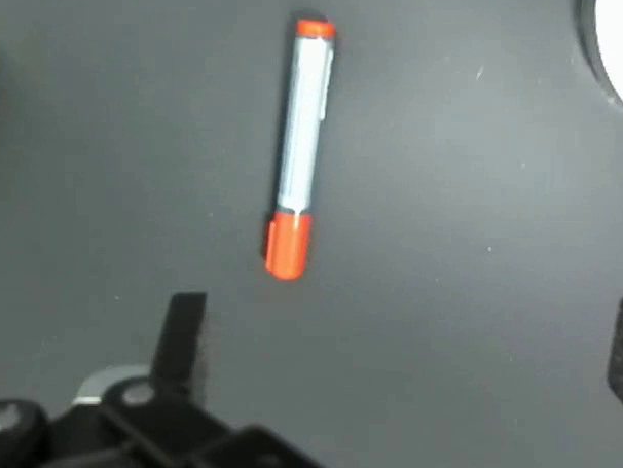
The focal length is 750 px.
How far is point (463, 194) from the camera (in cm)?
38.6
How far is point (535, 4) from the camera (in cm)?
35.3
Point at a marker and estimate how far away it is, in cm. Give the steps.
Position in the image: (303, 128)
Edge pixels: (281, 279), (317, 19)
Size in the image = √((317 - 281)² + (279 - 19)²) = 262 px
Physical size ≈ 13.1 cm
Depth = focal length · physical size / size in the image = 750 · 13.1 / 262 = 37.5 cm
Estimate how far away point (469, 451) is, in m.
0.441
